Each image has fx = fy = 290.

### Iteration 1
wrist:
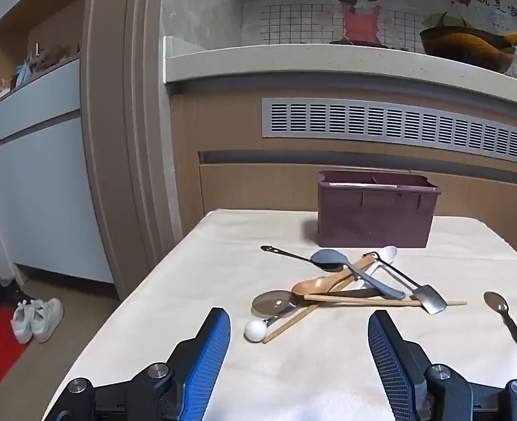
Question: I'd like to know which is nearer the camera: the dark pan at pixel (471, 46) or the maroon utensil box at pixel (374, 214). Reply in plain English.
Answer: The maroon utensil box.


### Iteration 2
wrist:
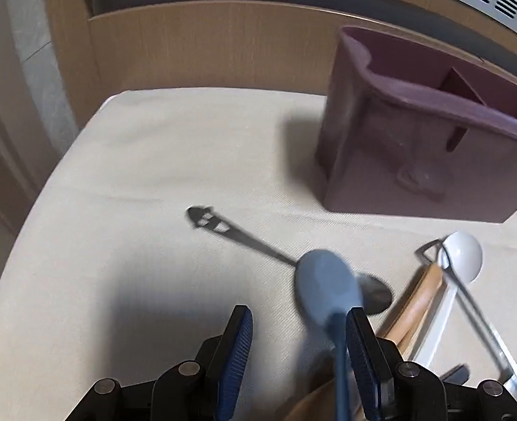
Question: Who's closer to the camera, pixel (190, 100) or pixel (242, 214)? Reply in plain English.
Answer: The nearer one is pixel (242, 214).

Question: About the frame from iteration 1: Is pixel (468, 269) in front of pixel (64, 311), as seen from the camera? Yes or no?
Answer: yes

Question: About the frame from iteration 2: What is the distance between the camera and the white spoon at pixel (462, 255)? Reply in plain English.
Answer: It's 17.2 centimetres away.

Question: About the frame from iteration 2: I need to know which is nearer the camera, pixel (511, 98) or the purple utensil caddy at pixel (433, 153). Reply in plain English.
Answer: That would be the purple utensil caddy at pixel (433, 153).

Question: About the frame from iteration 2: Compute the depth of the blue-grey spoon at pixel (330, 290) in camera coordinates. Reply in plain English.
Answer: The camera is 14.5 centimetres from the blue-grey spoon at pixel (330, 290).

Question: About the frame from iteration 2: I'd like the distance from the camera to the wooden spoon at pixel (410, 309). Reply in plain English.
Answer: Its depth is about 14.1 centimetres.

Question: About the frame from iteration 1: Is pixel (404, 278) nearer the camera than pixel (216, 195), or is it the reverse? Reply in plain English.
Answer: Pixel (404, 278) is closer.

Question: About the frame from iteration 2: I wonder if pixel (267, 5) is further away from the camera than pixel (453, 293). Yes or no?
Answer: yes

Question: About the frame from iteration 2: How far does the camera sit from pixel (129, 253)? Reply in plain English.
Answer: I'd estimate 16.5 centimetres.

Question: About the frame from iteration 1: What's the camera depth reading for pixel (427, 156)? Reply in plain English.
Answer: It's roughly 50.7 centimetres from the lens.

